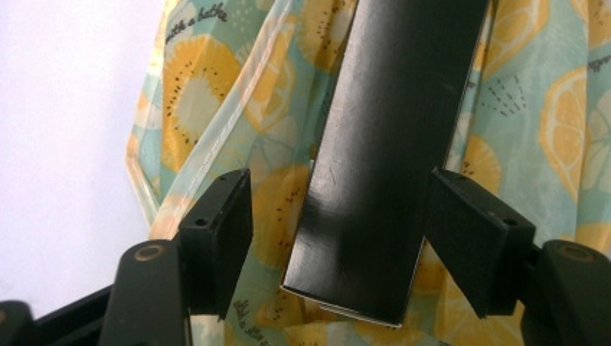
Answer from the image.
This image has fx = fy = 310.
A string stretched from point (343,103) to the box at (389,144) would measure 2.4 cm.
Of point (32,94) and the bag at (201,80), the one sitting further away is point (32,94).
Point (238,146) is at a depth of 10.8 cm.
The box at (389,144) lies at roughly 11.7 cm from the camera.
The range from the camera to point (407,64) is 11.6 cm.
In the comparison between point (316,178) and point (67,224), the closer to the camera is point (316,178).
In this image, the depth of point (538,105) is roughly 10.8 cm.
